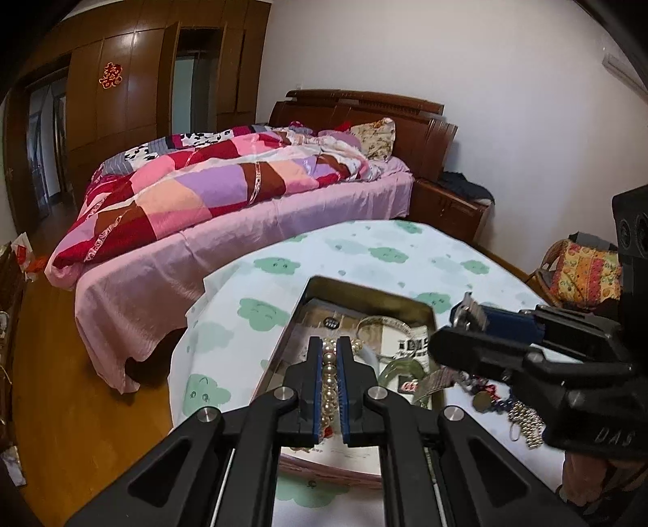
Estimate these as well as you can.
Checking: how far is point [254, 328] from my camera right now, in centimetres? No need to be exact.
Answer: About 26 cm.
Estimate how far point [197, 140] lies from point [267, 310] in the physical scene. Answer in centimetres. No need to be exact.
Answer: 197 cm
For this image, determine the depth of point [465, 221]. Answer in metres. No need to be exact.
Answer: I'd estimate 1.40 m.
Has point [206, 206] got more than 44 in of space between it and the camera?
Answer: No
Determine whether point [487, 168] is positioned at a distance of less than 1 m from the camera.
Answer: No
